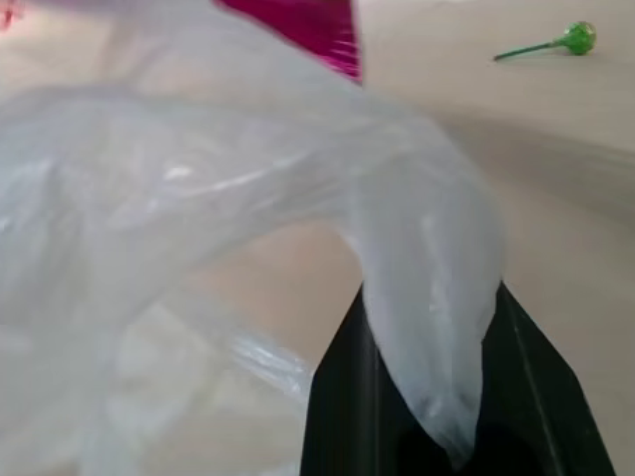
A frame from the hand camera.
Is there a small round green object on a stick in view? Yes, a small round green object on a green stick is in view.
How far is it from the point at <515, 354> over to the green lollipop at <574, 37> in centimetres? 45.2cm
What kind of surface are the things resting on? A plain beige surface
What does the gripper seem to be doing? It seems to be holding or moving a translucent white plastic bag.
